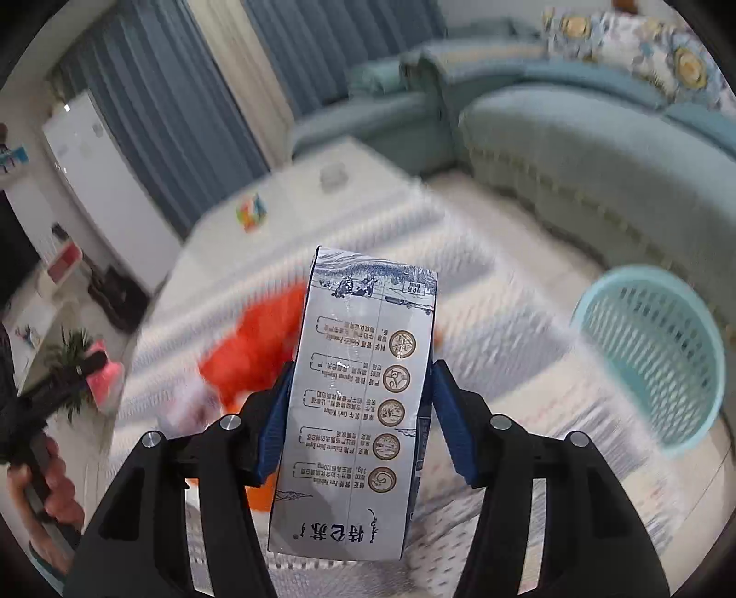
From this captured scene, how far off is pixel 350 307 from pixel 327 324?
0.040 ft

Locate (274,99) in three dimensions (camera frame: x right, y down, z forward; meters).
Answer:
(-0.684, -1.465, 1.628)

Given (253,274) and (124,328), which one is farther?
(124,328)

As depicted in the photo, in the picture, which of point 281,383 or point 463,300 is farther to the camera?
point 463,300

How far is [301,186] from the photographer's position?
732 mm

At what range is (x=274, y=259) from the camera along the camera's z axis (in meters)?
0.487

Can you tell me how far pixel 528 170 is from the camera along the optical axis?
756 mm

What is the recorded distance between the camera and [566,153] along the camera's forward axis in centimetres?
54.9

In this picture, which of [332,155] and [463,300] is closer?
[463,300]

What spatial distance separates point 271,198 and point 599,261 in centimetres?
101.3

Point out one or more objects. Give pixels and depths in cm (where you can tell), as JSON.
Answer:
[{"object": "potted plant", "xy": [74, 349]}, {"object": "light blue mesh basket", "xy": [652, 350]}, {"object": "blue sofa", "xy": [574, 152], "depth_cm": 52.0}]

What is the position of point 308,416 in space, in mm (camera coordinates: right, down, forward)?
(-22, 44, 98)

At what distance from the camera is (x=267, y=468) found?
7.0 centimetres

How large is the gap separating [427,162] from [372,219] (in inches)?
38.23

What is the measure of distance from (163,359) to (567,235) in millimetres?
1108

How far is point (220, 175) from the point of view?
183.3cm

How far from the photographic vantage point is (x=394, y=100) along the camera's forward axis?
3.643ft

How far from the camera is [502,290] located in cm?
26.9
